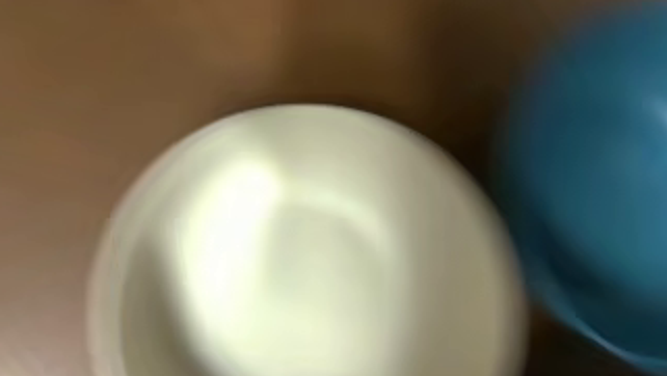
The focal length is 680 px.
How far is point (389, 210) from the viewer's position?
0.329 m

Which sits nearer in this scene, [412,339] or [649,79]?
[412,339]

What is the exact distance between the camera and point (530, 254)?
13.63 inches

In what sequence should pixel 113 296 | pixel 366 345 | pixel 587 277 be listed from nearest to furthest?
pixel 113 296 → pixel 366 345 → pixel 587 277

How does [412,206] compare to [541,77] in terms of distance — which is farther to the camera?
[541,77]

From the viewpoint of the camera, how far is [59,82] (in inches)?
12.68

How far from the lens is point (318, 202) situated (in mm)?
340

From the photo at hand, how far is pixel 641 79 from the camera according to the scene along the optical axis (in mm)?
381

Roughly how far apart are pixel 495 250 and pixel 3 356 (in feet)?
0.748

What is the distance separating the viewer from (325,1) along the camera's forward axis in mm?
360

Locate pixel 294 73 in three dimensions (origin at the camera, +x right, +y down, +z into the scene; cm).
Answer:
(-2.1, -5.9, 35.0)

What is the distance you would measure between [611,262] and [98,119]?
27.6 cm

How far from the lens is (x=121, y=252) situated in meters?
0.258

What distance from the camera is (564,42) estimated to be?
0.388 m

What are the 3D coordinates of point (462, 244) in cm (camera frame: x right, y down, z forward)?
(5.4, 2.4, 30.1)

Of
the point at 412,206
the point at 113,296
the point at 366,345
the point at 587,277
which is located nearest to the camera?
the point at 113,296

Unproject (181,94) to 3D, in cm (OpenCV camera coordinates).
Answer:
(-7.7, -4.7, 33.5)

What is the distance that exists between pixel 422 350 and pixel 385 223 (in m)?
0.063

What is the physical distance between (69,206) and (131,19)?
10.0 centimetres

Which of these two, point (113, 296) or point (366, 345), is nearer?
point (113, 296)

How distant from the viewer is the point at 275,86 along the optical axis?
34.7cm

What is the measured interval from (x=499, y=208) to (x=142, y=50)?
0.202 meters

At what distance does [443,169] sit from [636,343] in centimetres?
13.7
